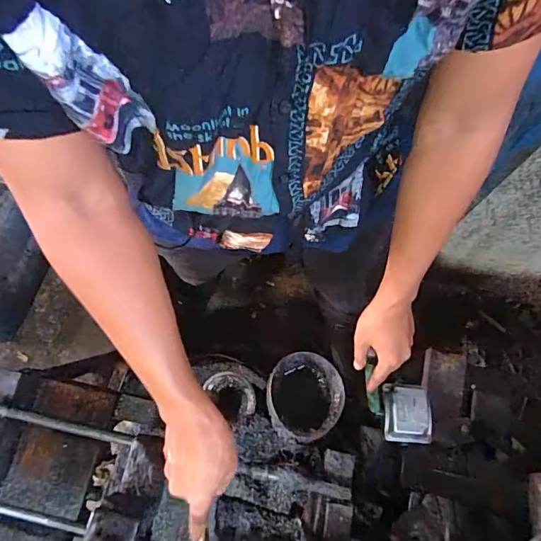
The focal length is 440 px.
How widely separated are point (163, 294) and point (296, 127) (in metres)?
0.192

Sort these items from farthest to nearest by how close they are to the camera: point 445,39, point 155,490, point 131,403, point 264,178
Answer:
point 131,403 > point 155,490 > point 264,178 > point 445,39

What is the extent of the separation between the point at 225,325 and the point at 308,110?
1138 mm

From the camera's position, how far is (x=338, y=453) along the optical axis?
615 millimetres

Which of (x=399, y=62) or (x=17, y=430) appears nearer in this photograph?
(x=399, y=62)

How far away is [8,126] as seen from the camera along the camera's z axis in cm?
26.1

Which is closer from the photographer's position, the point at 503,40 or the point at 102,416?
the point at 503,40

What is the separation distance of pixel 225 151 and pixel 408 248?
0.821 ft

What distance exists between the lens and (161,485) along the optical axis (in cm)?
56.7

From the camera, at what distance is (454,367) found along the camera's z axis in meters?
1.174

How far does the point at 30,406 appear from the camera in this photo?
0.648 meters

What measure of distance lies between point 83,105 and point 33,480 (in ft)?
1.933

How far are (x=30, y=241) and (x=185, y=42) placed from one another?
118.6 cm

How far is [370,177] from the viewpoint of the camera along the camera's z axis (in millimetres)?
519

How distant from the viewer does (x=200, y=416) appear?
16.35 inches

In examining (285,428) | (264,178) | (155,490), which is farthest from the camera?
(285,428)

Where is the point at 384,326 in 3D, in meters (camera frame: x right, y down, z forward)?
(0.146, 0.072, 0.556)

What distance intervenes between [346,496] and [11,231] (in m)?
1.059

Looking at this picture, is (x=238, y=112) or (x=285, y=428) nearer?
(x=238, y=112)

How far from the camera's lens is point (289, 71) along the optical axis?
28.4 cm

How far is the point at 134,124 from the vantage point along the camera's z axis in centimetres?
33.3

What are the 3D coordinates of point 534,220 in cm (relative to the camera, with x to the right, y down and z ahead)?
(61.3, -11.6, 101.3)

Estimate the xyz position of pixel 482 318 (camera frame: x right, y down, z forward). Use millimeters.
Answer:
(684, 154, 1407)
